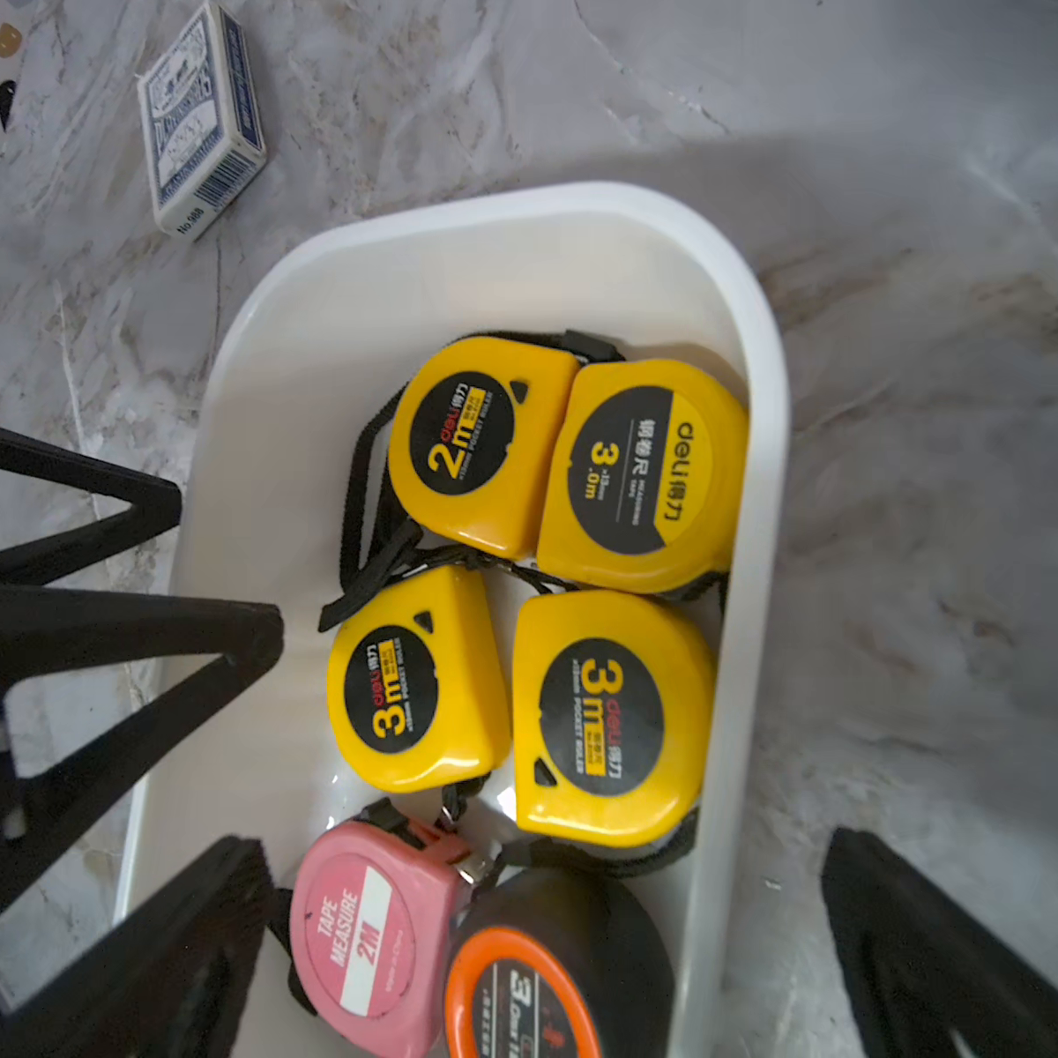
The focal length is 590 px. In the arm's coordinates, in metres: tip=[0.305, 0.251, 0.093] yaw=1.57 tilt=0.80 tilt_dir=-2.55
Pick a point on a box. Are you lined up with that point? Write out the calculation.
Box: pixel (205, 152)
Spot straight below the gripper: (655, 798)
Error right in the picture ~ -0.214 m
Error up in the picture ~ 0.244 m
Picture right, in the arm's axes = (cos(yaw), sin(yaw)) = (cos(1.57), sin(1.57)) = (0.001, 1.000)
Picture up, in the arm's axes = (-sin(yaw), cos(yaw)) = (-1.000, 0.001)
Move = error right * picture right + error up * picture up = -0.214 * (0.001, 1.000) + 0.244 * (-1.000, 0.001) = (-0.244, -0.214) m
Goal = tip + move = (0.305, 0.251) + (-0.244, -0.214) = (0.061, 0.037) m
Distance to move = sqrt((-0.244)**2 + (-0.214)**2) = 0.325 m
Lined up (within 0.02 m)? 0.325 >= 0.02, so no
